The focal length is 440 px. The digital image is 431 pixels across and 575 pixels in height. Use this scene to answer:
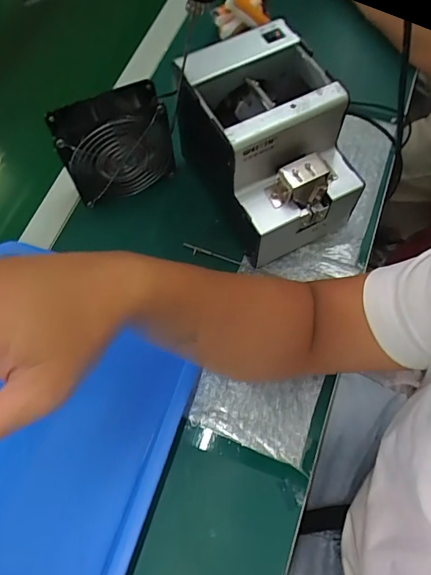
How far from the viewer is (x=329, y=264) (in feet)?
1.62

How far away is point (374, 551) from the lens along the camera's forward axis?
14.06 inches

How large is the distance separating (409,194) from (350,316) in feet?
2.05

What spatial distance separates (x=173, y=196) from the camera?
1.757ft

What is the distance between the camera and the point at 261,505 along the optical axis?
0.40 meters

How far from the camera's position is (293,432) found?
0.42 meters

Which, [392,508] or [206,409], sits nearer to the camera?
[392,508]

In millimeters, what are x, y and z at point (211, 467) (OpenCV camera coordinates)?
(-4, 168, 412)

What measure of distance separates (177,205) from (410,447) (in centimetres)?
36.0

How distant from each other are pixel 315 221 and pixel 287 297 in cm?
13.2

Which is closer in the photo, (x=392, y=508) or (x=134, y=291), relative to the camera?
(x=134, y=291)

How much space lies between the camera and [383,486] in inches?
15.33

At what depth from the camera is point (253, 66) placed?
423mm

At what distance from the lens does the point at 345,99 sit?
1.324ft

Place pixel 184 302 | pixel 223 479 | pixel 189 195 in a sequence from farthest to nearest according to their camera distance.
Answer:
pixel 189 195, pixel 223 479, pixel 184 302

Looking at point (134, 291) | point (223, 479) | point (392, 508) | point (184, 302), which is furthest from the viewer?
point (223, 479)

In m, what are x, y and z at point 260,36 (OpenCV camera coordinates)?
(0.044, -0.248, 0.435)

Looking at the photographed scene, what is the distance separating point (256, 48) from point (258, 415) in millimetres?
373

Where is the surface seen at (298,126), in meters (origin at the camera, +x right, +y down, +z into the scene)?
(0.076, -0.146, 0.398)

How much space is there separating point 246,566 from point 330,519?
173 mm

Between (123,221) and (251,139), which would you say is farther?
(123,221)

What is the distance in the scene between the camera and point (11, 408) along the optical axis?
194 millimetres

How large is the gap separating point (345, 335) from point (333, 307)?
0.03 m
